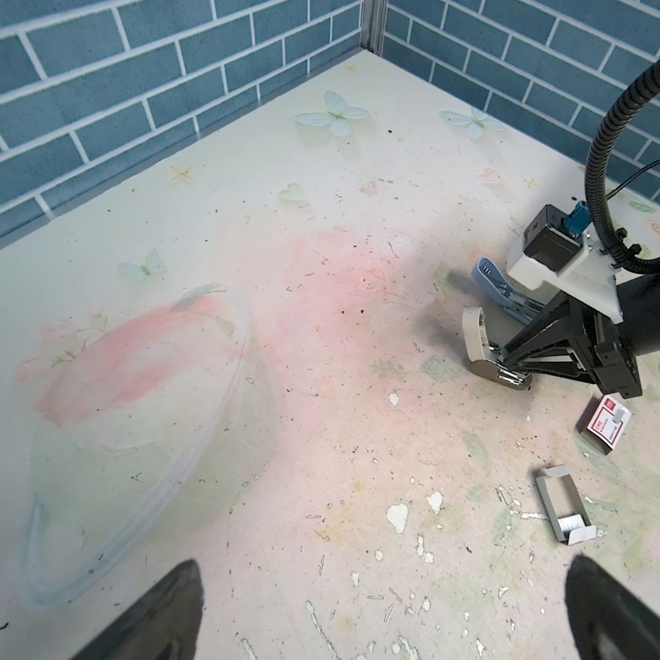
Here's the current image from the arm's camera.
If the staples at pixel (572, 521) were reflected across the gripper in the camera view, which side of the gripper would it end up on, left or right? left
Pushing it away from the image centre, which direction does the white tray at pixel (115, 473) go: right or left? left
